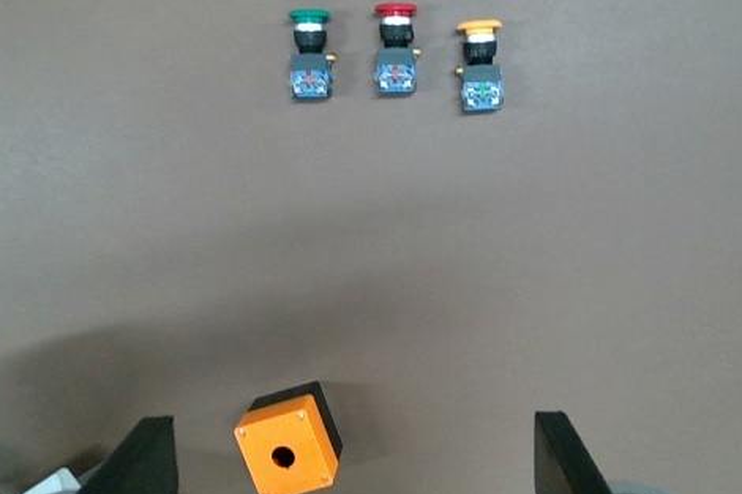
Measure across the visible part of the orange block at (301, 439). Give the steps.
Real size ≈ 8.7 cm
Edge pixels: (244, 459), (334, 429)
Size in pixels = sqrt((334 - 244)^2 + (459 - 429)^2) = 95 px
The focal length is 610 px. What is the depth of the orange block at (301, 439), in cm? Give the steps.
Distance from the camera = focal length * real size / size in pixels = 610 * 8.7 / 95 = 55.9 cm
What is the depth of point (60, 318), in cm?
62.2
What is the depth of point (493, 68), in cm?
52.8
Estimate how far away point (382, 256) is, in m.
0.586
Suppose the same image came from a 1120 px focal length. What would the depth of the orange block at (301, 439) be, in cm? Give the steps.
Distance from the camera = focal length * real size / size in pixels = 1120 * 8.7 / 95 = 102.6 cm
